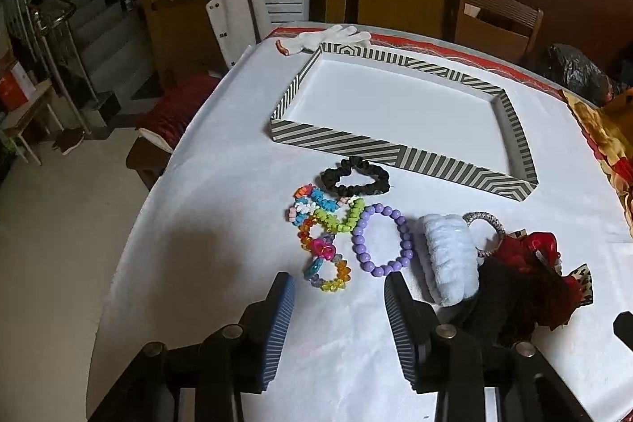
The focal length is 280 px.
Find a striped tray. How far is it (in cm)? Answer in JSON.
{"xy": [517, 186], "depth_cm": 27.8}
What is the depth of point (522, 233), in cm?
24.4
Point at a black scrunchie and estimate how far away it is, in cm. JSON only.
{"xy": [331, 176], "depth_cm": 27.9}
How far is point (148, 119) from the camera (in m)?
0.791
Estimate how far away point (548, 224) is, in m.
0.288
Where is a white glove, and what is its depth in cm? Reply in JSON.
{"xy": [306, 40], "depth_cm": 46.0}
